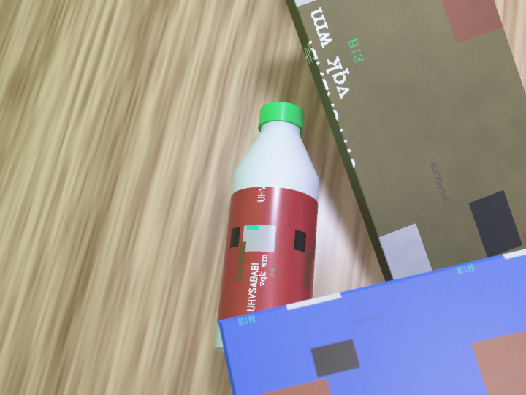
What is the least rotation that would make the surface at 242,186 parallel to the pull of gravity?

roughly 46°

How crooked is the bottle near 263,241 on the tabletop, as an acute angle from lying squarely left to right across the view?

roughly 85°

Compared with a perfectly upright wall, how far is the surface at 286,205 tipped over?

roughly 72°

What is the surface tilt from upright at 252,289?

roughly 75°

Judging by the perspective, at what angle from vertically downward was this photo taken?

roughly 20°

